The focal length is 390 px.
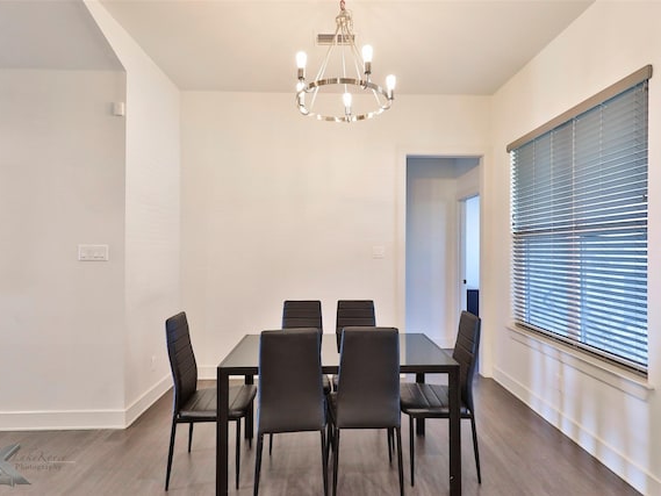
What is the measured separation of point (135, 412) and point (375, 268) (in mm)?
2543

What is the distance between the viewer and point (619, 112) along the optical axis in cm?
231

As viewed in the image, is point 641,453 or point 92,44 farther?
point 92,44

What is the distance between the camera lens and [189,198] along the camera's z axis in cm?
417

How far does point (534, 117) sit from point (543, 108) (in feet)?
0.43

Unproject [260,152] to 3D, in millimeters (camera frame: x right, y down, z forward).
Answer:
(-740, -1021, 4173)

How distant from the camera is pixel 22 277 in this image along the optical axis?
3031mm

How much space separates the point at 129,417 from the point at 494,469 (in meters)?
2.69

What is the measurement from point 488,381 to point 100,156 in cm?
414

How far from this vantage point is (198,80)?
3923mm

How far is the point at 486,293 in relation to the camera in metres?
4.16

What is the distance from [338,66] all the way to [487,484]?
11.2 ft

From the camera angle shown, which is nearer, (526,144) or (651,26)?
(651,26)

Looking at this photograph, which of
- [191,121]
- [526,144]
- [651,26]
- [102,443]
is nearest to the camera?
[651,26]

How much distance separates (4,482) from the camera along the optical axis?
233 cm

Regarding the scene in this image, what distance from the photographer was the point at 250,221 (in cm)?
417

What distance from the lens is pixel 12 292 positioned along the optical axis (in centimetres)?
303

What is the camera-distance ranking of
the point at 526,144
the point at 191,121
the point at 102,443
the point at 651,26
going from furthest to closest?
1. the point at 191,121
2. the point at 526,144
3. the point at 102,443
4. the point at 651,26

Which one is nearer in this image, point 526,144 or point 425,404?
point 425,404

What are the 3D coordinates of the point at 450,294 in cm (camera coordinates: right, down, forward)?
(165, 64, 526)

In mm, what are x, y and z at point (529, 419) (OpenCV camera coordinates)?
(1599, 1381, 3046)

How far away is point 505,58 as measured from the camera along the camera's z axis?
10.9ft

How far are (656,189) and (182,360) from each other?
9.37 feet
